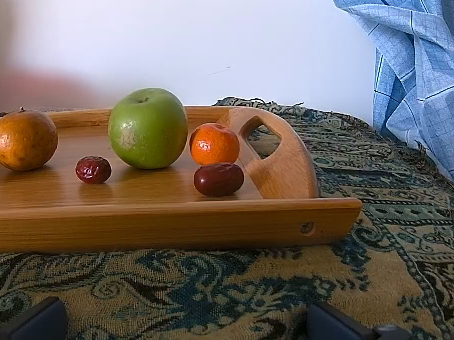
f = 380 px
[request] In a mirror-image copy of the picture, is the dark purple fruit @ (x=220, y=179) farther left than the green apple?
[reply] Yes
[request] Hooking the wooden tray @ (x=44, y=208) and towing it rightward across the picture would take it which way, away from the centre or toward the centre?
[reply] Toward the centre
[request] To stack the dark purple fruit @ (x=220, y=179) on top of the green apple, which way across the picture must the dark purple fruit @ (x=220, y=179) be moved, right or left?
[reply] Left
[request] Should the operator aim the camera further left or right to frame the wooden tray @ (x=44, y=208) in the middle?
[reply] Left
